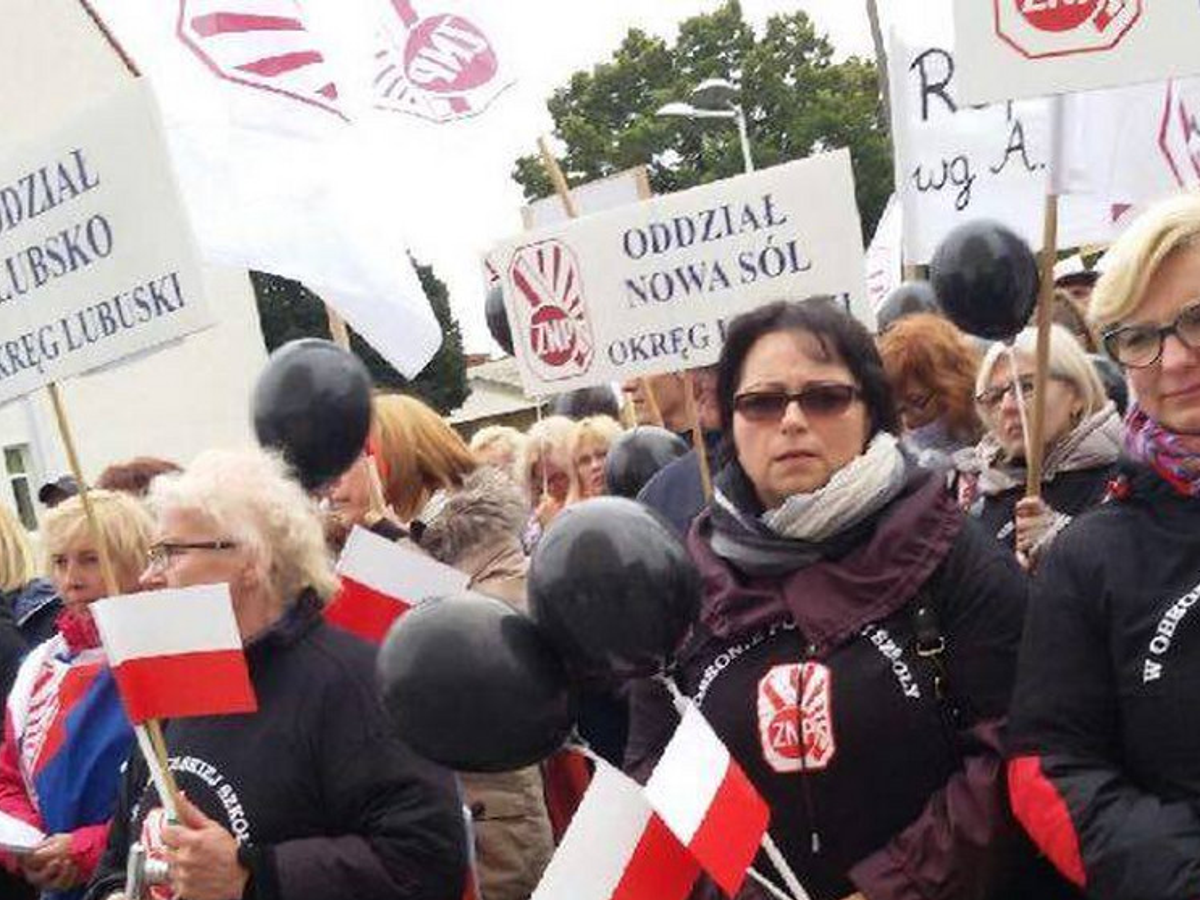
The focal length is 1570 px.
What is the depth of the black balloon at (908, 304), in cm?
673.0
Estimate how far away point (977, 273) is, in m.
4.203
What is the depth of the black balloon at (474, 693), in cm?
240.2
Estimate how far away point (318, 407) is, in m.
3.734
